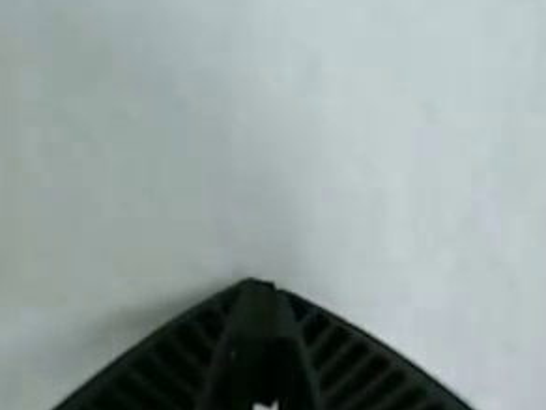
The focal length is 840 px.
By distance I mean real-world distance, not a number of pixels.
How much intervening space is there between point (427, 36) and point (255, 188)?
0.112 feet

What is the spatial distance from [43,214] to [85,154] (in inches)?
0.44

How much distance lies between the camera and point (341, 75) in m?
0.124

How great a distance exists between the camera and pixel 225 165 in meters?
0.127

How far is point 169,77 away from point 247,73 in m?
0.011

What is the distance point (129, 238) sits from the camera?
0.424 ft

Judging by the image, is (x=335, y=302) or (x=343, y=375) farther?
(x=335, y=302)

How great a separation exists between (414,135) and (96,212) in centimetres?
4.9

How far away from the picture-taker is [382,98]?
124 mm

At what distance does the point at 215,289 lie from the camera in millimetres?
130

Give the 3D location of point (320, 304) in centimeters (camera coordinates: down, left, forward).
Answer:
(1.5, -0.7, 13.1)

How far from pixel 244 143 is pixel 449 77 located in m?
0.032

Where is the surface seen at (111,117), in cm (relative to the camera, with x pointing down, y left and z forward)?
(-1.3, 2.4, 12.6)

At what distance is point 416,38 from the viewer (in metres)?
0.122

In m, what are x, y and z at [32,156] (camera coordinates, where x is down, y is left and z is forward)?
(-0.007, 0.035, 0.127)

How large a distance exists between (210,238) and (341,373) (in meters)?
0.033

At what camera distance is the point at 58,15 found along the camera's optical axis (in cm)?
12.3

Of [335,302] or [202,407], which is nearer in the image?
[202,407]

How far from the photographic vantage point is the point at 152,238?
0.129 metres

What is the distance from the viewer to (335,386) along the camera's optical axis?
0.102 meters
